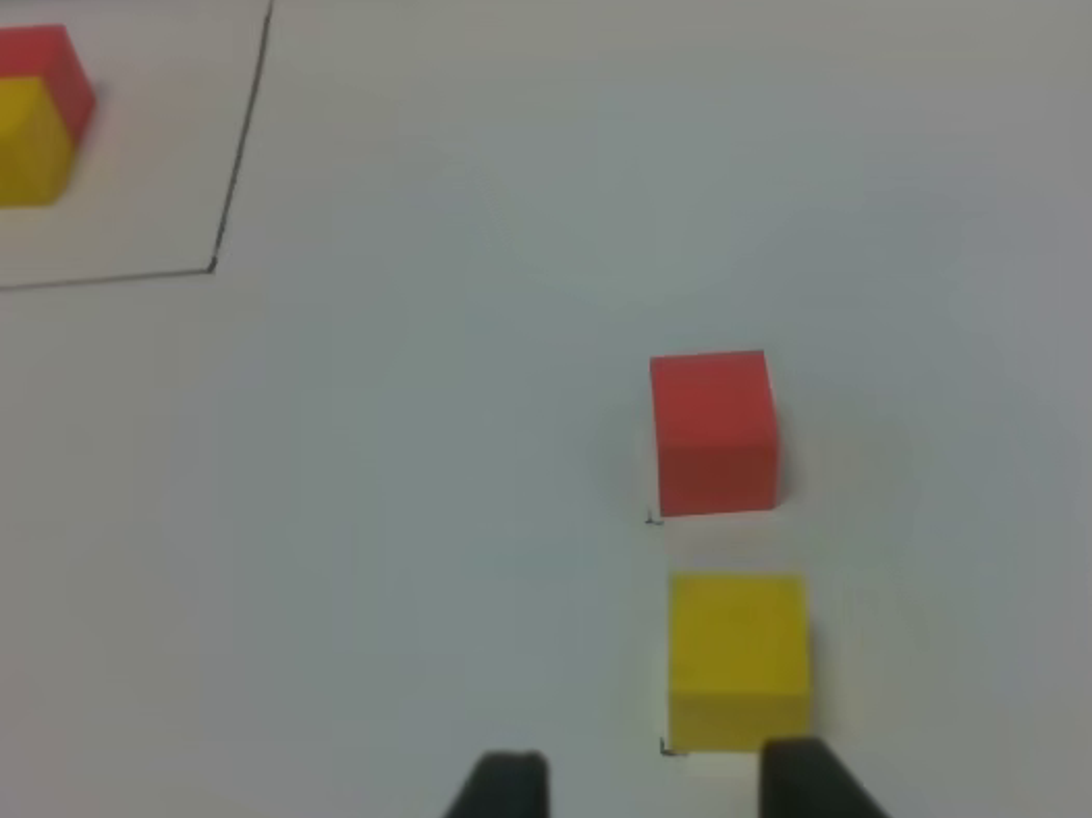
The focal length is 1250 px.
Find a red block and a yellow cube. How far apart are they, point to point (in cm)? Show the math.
Red block: pixel (715, 420), depth ≈ 41.4 cm
Yellow cube: pixel (738, 679), depth ≈ 35.6 cm
Offset across the image ≈ 7.7 cm
Depth offset = 41.4 − 35.6 = 5.8 cm
Distance = √(offset across the image² + depth offset²) = √(7.7² + 5.8²) = 9.6 cm
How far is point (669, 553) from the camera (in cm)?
42.9
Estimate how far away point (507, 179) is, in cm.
56.0
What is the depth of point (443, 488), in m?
0.451
